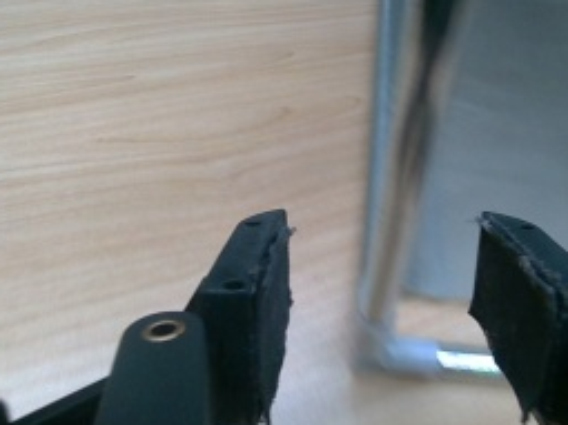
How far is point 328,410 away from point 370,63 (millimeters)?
231 mm
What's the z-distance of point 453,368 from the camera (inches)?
6.2 in
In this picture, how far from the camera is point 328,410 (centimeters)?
14.8 cm
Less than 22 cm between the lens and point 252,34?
nope
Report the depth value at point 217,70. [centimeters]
30.0 cm
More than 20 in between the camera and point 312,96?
nope
